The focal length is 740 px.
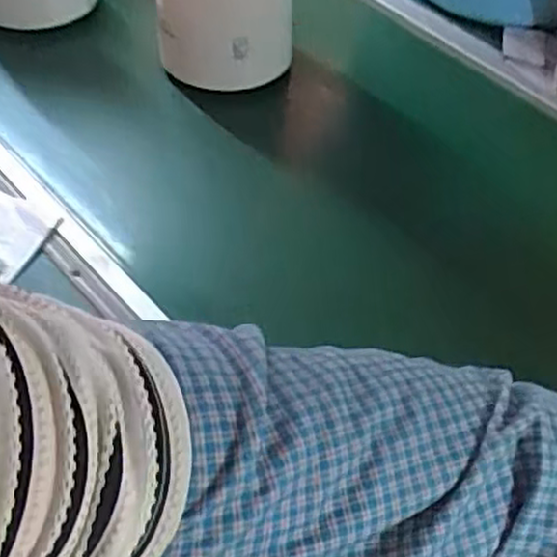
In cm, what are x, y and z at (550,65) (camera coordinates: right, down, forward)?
(29.7, -22.9, 84.1)

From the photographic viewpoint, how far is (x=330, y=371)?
280mm

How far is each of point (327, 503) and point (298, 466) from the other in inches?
0.86

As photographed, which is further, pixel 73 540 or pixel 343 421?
pixel 343 421

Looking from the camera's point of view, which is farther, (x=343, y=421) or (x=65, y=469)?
(x=343, y=421)

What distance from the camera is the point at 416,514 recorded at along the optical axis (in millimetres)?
278

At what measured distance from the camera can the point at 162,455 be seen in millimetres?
226

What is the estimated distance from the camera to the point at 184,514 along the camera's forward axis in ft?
0.745

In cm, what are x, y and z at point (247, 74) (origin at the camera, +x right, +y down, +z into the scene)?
(-3.1, -20.0, 77.3)

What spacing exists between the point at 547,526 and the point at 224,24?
0.611 meters

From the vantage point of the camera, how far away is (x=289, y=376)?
27.0cm

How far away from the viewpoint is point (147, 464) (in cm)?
22.1

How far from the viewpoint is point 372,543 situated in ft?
0.919

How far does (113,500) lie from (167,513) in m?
0.019

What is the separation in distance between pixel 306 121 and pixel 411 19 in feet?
0.521

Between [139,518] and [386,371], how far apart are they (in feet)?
0.392

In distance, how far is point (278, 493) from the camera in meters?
0.241

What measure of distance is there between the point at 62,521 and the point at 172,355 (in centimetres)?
6.9

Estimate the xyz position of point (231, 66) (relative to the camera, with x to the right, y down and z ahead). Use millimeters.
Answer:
(-46, -206, 767)

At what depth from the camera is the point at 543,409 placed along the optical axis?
0.305 meters
